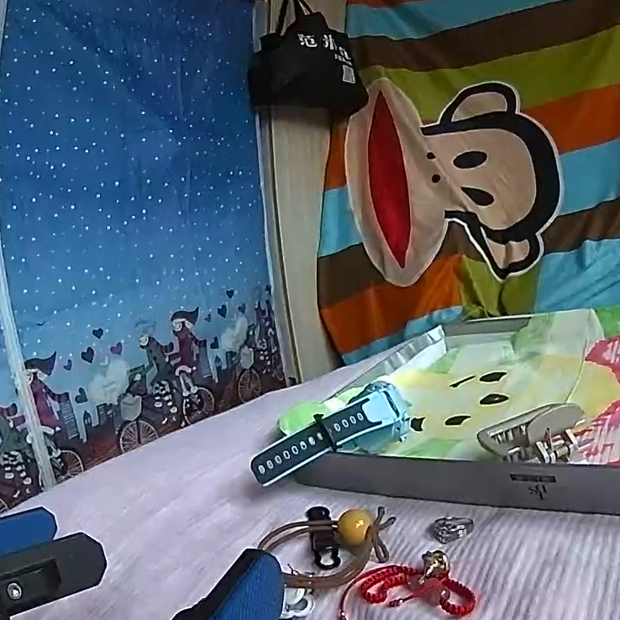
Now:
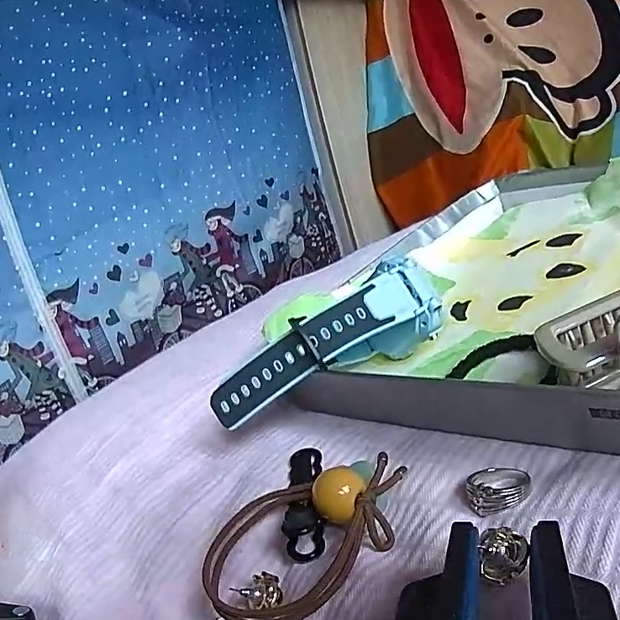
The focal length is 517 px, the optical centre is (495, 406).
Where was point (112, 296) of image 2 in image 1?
[83, 375]
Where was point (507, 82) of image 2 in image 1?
[448, 222]
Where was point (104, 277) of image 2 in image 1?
[78, 356]
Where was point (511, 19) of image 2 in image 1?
[457, 161]
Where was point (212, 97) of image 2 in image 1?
[190, 203]
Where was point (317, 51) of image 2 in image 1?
[283, 173]
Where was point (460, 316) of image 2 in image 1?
[417, 428]
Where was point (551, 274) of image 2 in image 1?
[483, 401]
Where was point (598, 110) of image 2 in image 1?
[527, 253]
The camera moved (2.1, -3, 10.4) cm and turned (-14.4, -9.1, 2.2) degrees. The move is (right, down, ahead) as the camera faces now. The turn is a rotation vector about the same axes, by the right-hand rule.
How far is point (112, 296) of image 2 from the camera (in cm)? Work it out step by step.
Match in image 1: (83, 375)
Lens distortion: too large to triangulate
Depth ≈ 69.3 cm
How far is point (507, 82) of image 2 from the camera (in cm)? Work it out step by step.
Match in image 1: (448, 222)
Lens distortion: too large to triangulate
Depth ≈ 111.2 cm
